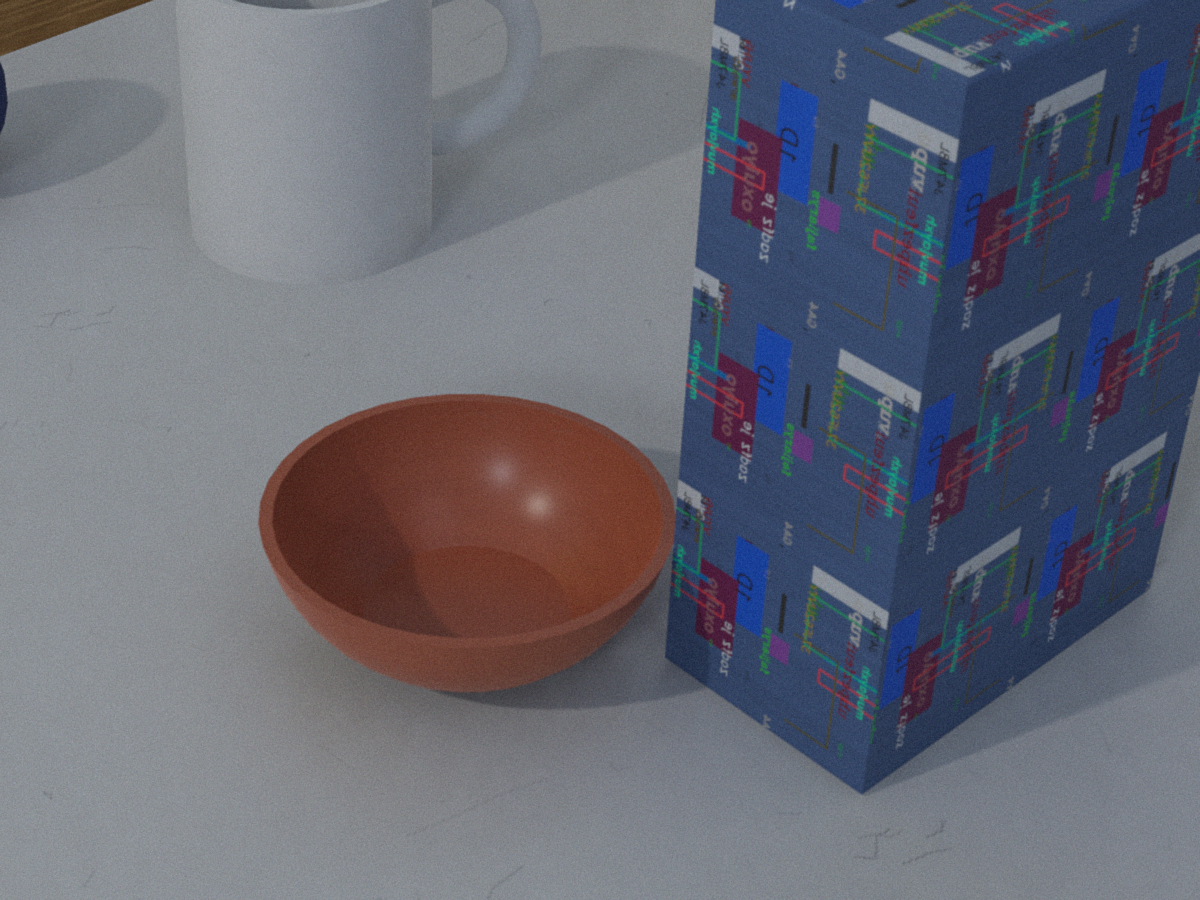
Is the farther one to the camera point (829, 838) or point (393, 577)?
point (393, 577)

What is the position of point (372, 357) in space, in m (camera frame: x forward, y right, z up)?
(0.620, -0.060, 0.024)

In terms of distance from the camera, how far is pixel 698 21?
794 millimetres

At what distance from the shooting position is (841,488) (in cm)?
45.9

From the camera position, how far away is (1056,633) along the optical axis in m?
0.526

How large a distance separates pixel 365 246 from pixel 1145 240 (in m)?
0.249

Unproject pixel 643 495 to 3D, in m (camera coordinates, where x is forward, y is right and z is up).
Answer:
(0.529, 0.010, -0.010)

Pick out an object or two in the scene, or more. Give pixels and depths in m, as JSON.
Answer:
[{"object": "bowl", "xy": [466, 537], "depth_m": 0.550}]

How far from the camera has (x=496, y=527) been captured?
551 millimetres

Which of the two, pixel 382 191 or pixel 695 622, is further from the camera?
pixel 382 191

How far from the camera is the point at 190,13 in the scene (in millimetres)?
615

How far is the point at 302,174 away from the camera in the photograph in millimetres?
627

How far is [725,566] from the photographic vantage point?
49.6 cm

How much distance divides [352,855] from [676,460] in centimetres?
15.6

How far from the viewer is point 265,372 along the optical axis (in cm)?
61.2

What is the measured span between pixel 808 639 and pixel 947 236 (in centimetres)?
10.7

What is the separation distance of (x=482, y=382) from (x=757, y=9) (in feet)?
0.678

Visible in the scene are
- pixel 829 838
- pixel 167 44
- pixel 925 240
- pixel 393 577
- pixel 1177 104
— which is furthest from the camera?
pixel 167 44
